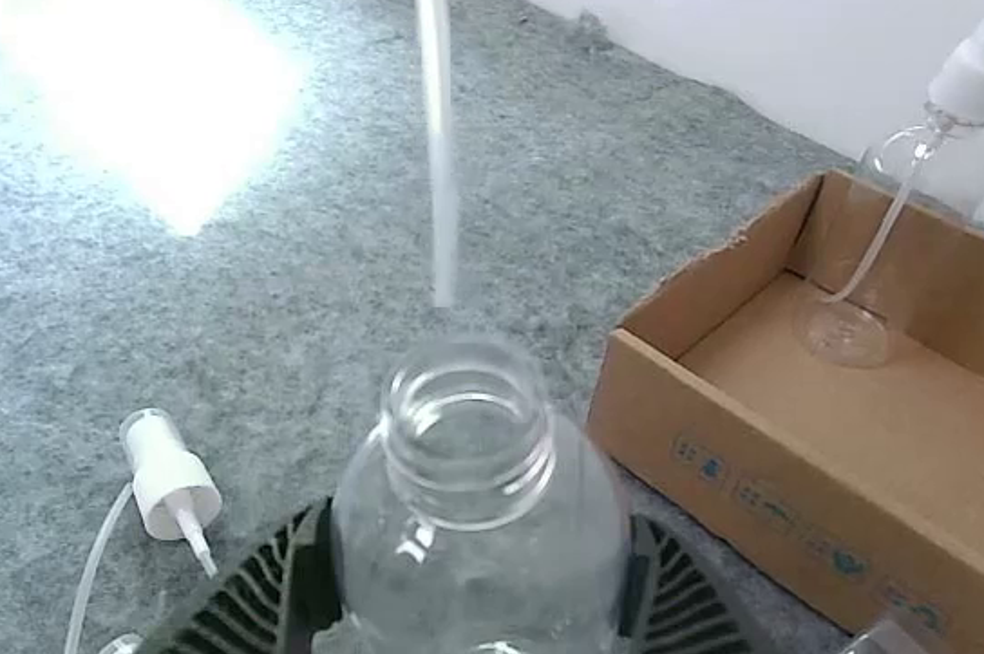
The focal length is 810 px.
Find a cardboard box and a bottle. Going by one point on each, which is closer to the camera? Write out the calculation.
Cardboard box: at (903, 517), depth: about 20.6 cm
Bottle: at (480, 519), depth: about 10.0 cm
Compare the depths: 10.0 < 20.6
Closer to the camera: bottle
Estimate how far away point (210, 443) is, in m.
0.266
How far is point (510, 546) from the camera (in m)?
0.103
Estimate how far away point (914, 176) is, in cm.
27.9
